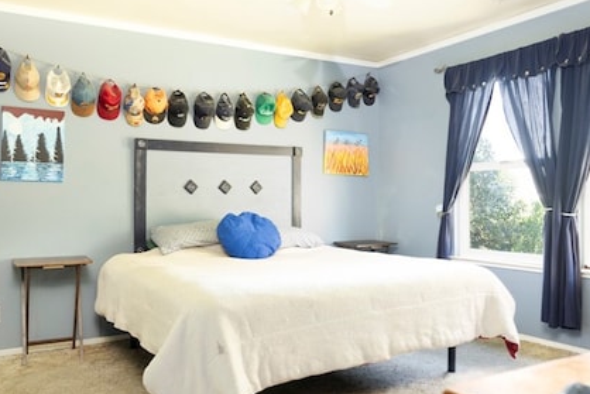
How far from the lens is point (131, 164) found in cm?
415

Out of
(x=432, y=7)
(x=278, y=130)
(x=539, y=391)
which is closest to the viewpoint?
(x=539, y=391)

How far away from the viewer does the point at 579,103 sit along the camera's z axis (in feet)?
11.9

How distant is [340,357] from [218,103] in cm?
262

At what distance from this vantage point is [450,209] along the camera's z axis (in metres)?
4.57

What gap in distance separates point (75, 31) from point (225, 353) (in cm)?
295

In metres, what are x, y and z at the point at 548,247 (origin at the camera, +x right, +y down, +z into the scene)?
(1.80, 0.37, 3.78)

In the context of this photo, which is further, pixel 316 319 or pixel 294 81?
pixel 294 81

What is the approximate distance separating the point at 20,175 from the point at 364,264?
2.50 m

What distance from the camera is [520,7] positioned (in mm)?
3989

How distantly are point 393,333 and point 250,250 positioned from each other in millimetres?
1352

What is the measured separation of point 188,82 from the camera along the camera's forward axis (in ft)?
14.6

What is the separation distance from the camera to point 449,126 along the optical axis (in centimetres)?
462

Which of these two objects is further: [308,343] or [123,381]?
[123,381]

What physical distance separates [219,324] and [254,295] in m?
0.24

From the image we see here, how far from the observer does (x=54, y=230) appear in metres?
3.85

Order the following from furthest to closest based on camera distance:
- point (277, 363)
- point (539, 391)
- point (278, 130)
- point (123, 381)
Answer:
point (278, 130)
point (123, 381)
point (277, 363)
point (539, 391)

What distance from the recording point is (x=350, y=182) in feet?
17.2

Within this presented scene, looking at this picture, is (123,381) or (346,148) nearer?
(123,381)

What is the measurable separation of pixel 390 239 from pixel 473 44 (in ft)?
6.35

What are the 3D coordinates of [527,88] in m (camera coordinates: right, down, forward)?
(1.71, -0.79, 3.98)

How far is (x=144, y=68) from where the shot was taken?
168 inches

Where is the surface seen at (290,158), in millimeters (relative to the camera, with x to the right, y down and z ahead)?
(-46, -342, 4855)
